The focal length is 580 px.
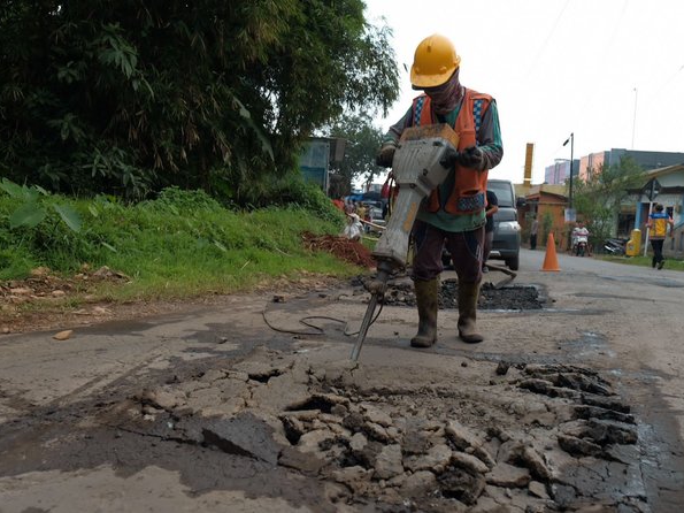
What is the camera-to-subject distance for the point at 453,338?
12.1 ft

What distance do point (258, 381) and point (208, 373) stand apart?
0.80 ft

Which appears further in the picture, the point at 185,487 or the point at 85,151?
the point at 85,151

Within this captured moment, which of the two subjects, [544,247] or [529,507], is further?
[544,247]

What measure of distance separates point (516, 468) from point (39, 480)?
1.44 metres

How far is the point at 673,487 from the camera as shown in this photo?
1781 millimetres

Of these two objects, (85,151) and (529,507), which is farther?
(85,151)

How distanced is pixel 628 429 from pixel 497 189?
380 inches

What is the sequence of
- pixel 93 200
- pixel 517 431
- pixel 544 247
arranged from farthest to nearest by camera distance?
pixel 544 247 > pixel 93 200 > pixel 517 431

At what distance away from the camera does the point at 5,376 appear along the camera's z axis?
2528 mm

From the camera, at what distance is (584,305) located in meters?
5.29

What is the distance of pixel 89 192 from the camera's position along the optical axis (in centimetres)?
746

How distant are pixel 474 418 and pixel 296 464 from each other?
0.77 meters

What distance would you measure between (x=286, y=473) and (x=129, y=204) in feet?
20.3

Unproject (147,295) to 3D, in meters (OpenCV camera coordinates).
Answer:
(-1.58, 0.31, 4.68)

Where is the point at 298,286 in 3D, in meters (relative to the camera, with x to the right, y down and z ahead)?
(-0.48, 0.33, 6.31)

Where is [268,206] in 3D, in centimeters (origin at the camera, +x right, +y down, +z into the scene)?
(-151, -103, 1183)

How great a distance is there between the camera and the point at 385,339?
11.8 ft

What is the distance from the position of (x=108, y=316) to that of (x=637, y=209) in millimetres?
33028

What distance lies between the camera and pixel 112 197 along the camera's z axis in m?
7.11

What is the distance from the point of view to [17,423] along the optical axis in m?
2.04

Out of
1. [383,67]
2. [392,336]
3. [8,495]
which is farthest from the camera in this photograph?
[383,67]

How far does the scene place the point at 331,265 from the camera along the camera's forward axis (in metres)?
8.27
